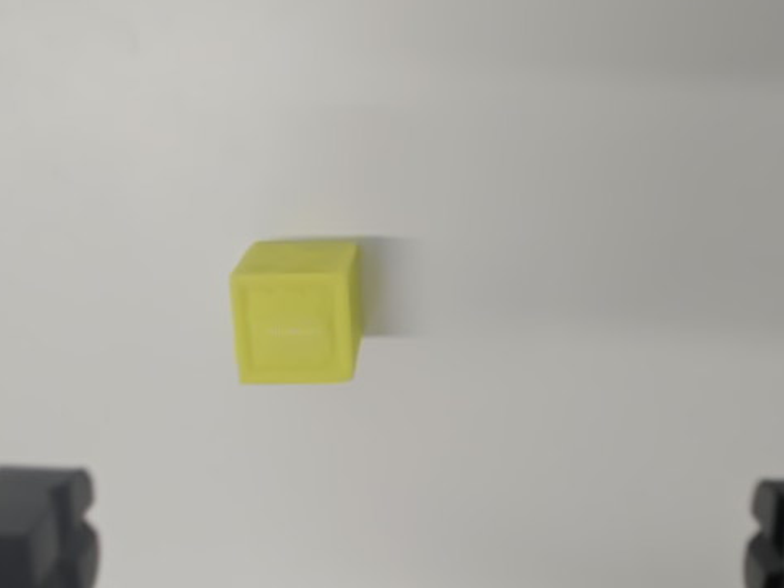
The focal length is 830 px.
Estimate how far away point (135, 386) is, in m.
0.449
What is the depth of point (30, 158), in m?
0.417
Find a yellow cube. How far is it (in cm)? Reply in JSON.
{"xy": [294, 289], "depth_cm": 37.7}
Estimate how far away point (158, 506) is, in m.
0.468
